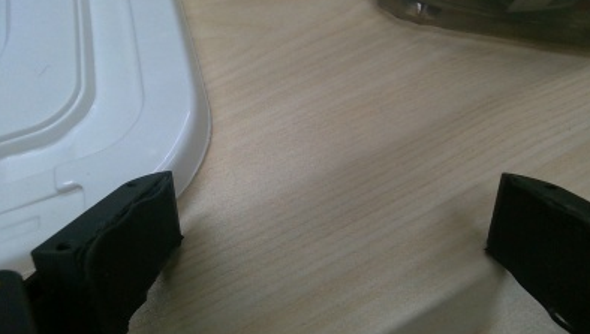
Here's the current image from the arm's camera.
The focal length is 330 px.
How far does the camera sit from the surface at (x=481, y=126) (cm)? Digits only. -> 11.3
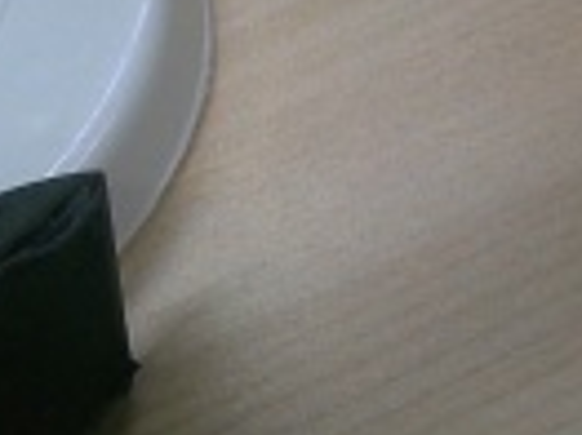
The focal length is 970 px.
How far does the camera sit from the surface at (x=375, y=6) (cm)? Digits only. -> 11.7
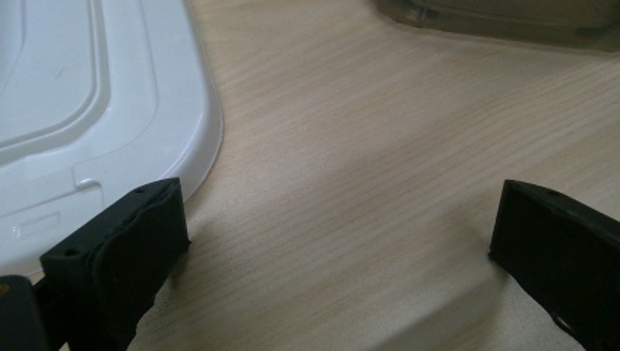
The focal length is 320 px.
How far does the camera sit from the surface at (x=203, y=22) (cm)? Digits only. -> 14.0
